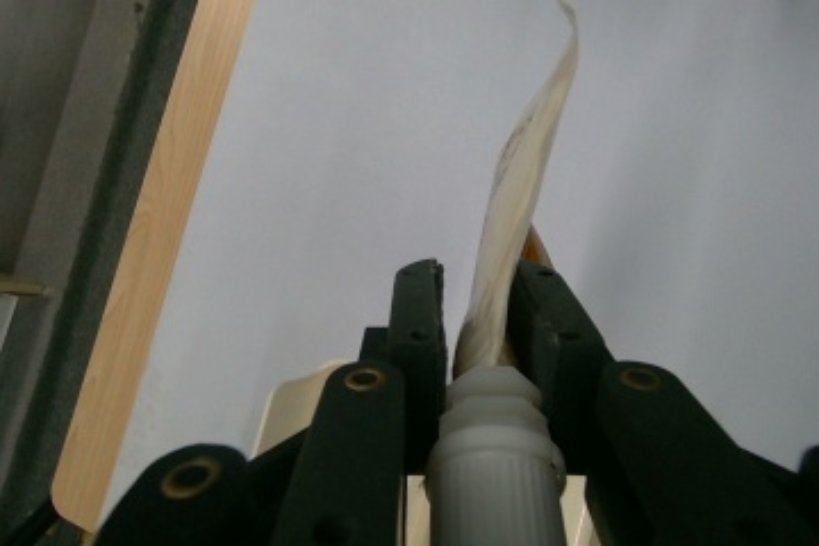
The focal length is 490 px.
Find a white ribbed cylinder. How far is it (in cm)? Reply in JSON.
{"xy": [494, 469], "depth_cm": 6.7}
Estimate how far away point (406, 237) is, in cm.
37.0
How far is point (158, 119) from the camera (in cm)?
127.9
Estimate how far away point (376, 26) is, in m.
0.40
